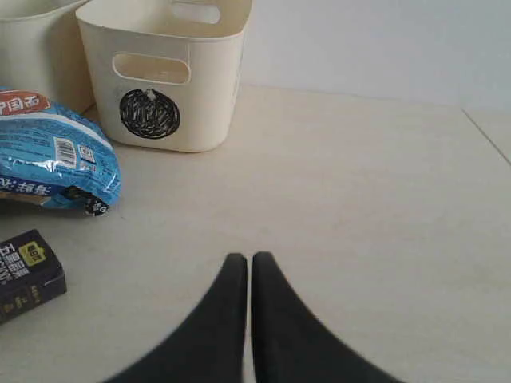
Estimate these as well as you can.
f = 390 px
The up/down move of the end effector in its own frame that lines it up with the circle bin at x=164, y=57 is 4cm up.
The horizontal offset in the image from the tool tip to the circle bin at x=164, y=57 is 9cm to the left.
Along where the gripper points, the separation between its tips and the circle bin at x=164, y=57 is 31cm.
